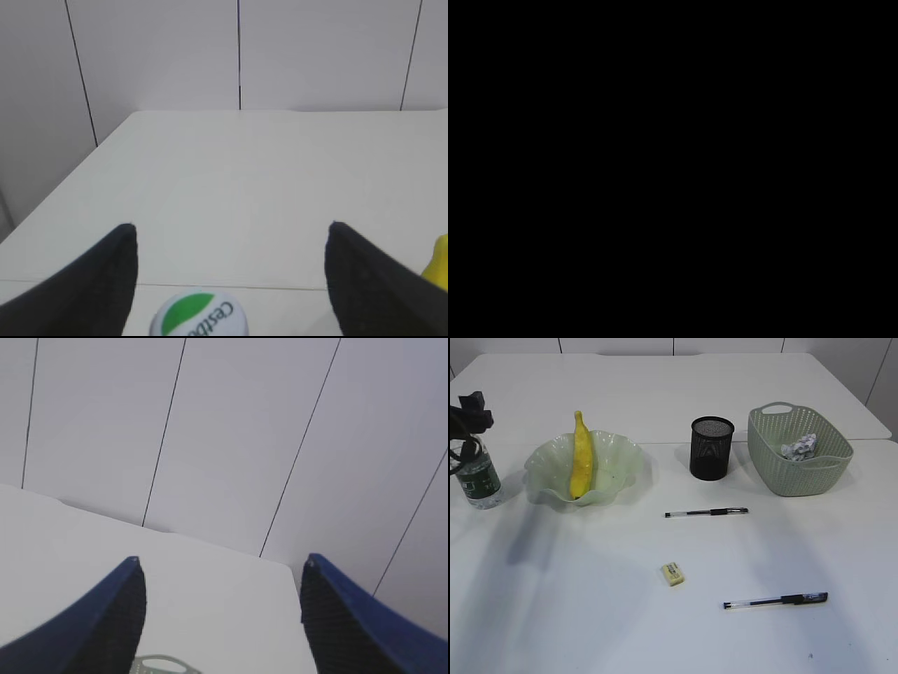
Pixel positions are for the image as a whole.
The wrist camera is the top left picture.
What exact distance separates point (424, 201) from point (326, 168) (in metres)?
0.152

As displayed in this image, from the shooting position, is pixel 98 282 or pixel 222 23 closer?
pixel 98 282

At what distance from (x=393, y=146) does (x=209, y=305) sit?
640 mm

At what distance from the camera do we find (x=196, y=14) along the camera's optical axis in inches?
31.02

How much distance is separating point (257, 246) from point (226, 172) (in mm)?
194

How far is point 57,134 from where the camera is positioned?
956 millimetres

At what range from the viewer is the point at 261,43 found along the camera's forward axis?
806mm

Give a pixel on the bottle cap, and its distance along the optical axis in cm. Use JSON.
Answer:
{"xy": [198, 316], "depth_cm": 11.2}

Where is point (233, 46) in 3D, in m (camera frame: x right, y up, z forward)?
(0.022, 0.260, 0.814)

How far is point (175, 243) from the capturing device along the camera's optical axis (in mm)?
426

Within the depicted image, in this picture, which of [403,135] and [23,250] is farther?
[403,135]

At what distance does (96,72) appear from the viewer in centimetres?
87.0

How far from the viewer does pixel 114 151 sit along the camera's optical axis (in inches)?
26.68

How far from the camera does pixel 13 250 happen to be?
1.383 feet

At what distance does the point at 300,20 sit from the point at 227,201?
49.0 cm

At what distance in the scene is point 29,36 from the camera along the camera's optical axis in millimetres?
838

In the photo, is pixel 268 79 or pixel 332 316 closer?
pixel 332 316

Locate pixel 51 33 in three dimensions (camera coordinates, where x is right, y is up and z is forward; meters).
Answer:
(-0.415, 0.296, 0.833)
